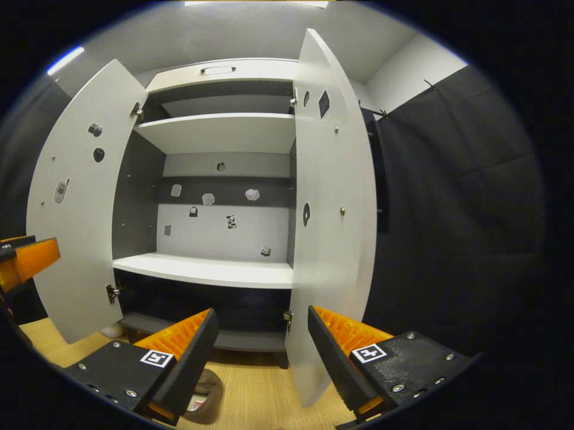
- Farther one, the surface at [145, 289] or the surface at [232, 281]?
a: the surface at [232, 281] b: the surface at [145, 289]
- b
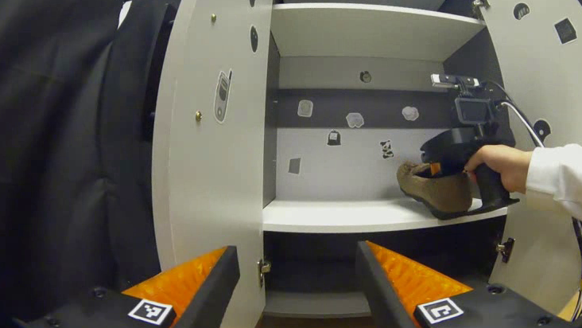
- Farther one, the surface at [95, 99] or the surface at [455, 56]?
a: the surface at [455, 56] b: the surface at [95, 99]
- b
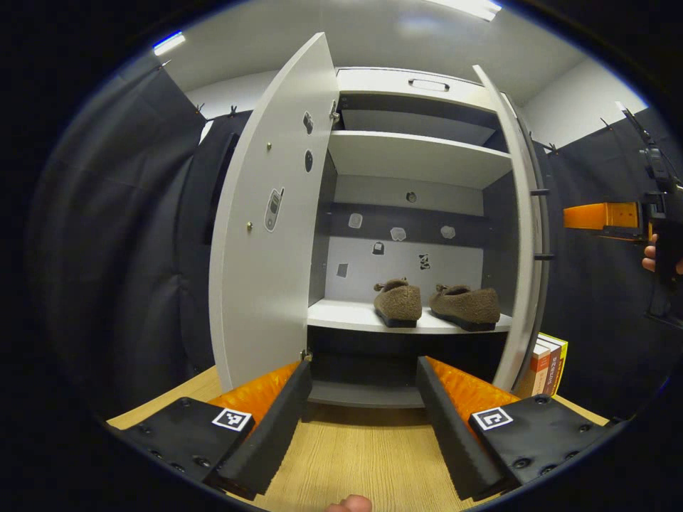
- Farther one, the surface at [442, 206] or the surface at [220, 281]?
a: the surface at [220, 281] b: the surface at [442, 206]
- b
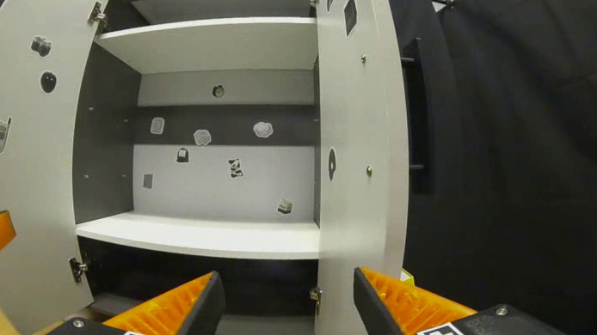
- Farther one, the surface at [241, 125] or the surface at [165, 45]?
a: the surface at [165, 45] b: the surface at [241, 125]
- b
